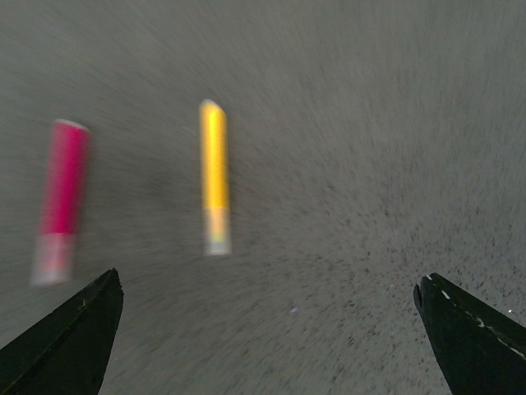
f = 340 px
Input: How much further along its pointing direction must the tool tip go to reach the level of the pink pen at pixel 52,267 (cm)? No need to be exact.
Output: 12
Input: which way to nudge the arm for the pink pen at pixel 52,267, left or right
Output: left
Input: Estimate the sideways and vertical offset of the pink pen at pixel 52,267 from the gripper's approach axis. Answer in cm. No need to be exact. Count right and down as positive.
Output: (-15, 9)
